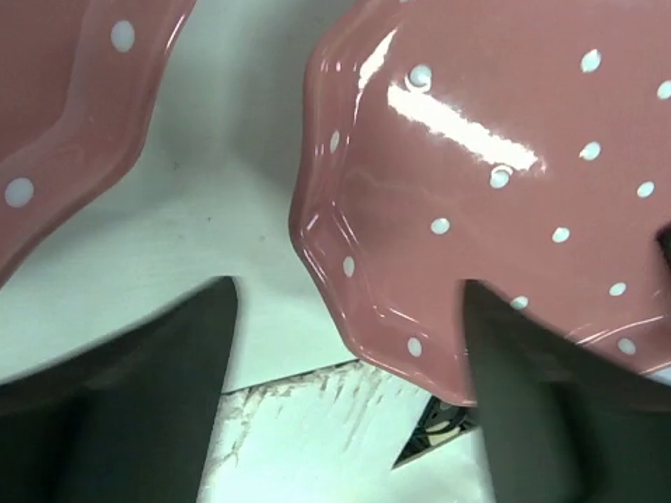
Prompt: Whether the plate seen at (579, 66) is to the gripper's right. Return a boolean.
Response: True

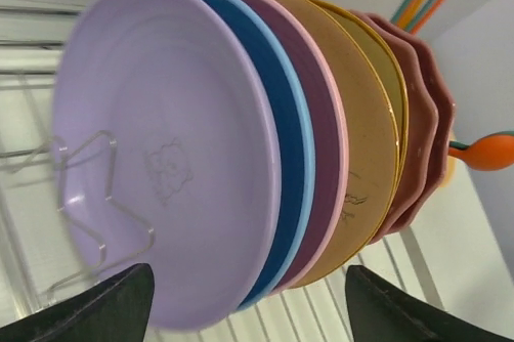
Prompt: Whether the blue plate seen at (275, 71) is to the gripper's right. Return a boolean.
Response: True

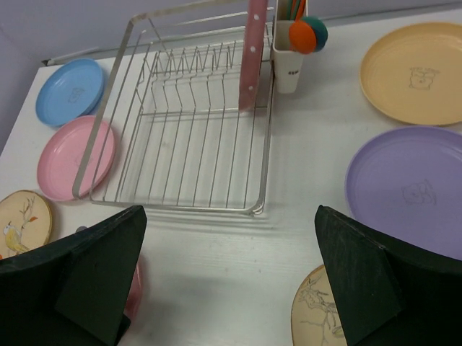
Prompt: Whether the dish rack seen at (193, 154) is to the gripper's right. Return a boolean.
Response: False

